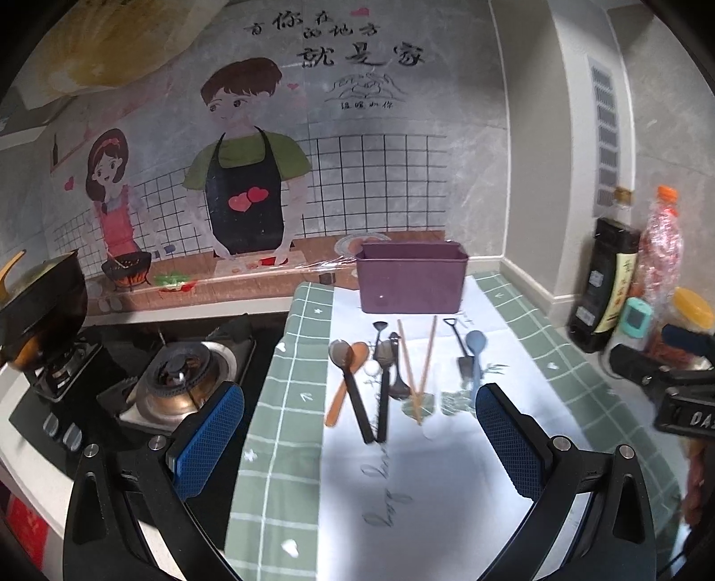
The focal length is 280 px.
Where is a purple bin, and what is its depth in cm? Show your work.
Pixel: (401, 277)
Edges: (358, 277), (464, 277)
Span in pixels = 464 − 358 = 106 px
Physical span ≈ 17.9 cm
Depth = focal length × physical span / span in pixels = 280 × 17.9 / 106 = 47.3 cm
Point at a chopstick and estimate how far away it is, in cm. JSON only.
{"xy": [413, 386], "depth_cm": 33.4}
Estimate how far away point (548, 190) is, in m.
0.361
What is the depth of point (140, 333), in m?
0.468
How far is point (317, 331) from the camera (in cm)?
43.7
